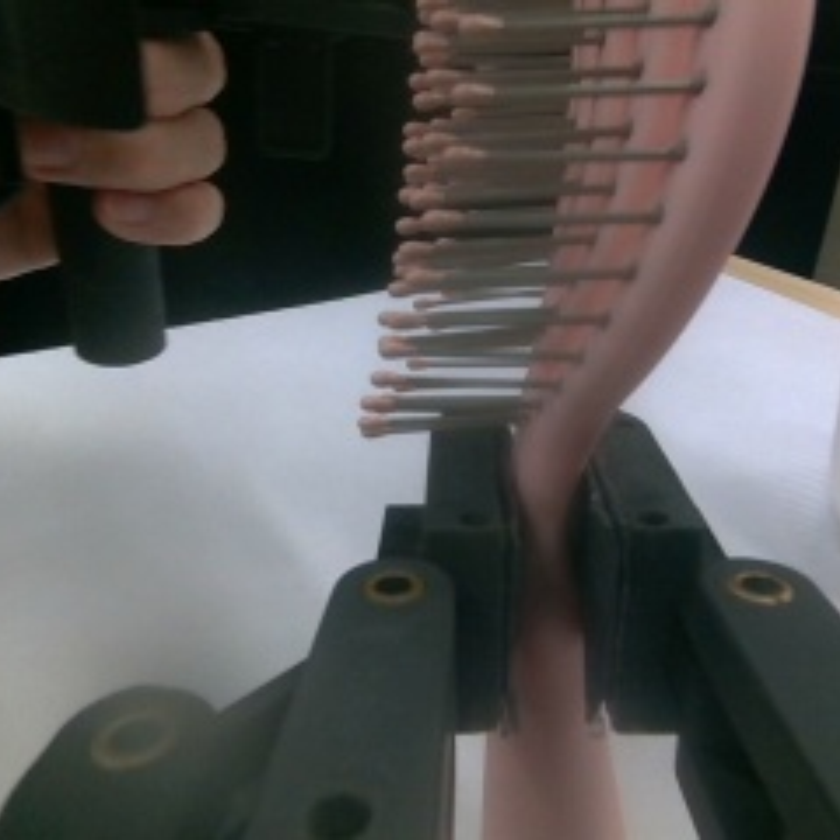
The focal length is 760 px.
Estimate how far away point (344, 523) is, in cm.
29.6
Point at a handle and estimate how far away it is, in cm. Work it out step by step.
Location: (110, 267)
Edge pixels: (69, 279), (159, 264)
Size in pixels = √((159 - 69)² + (279 - 264)²) = 91 px
Actual size ≈ 2.2 cm
Depth = focal length × actual size / size in pixels = 760 × 2.2 / 91 = 18.4 cm
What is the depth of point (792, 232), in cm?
129.9
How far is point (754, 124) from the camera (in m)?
0.06
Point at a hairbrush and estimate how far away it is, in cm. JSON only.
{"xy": [642, 194], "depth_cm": 7.1}
